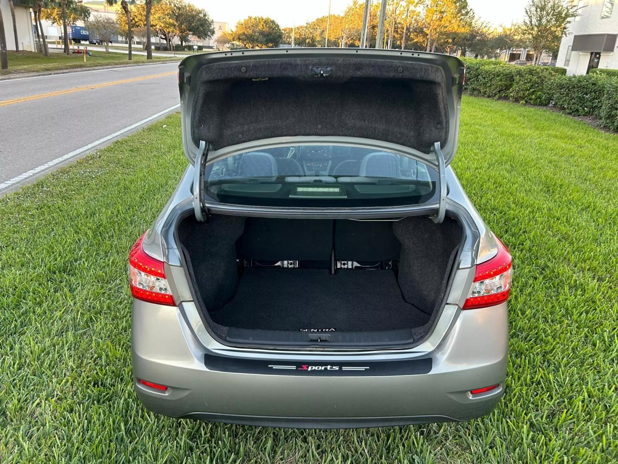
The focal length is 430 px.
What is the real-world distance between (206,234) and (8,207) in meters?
3.62

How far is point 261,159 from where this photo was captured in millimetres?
2332

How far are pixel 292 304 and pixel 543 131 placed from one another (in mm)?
9268

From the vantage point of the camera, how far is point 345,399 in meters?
1.70

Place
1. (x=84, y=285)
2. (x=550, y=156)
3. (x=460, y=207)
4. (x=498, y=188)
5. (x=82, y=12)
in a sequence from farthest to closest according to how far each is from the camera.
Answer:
(x=82, y=12) > (x=550, y=156) > (x=498, y=188) > (x=84, y=285) > (x=460, y=207)

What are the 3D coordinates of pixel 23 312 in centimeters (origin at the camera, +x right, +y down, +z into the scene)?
(-195, 55, 293)

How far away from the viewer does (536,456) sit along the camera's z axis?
6.47 ft

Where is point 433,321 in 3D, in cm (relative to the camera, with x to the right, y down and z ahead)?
(54, 39, 184)

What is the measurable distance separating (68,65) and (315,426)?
31264 millimetres

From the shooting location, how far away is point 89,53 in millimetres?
42062

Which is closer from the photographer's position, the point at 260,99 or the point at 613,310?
the point at 260,99

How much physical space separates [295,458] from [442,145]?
5.64 feet

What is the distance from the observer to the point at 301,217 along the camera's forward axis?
6.63ft

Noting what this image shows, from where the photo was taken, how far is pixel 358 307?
9.14 feet

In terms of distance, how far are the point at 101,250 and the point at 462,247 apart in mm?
3249

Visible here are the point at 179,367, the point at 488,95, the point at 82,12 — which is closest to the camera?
the point at 179,367

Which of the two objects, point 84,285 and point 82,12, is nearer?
point 84,285

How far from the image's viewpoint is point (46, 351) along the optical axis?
259cm

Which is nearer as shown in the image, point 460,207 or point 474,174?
point 460,207

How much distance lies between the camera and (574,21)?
32.6 metres

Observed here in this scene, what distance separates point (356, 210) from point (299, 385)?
82 centimetres

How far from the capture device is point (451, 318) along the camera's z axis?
5.87 ft

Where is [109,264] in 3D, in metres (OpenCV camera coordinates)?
(-1.68, 0.28, 3.61)
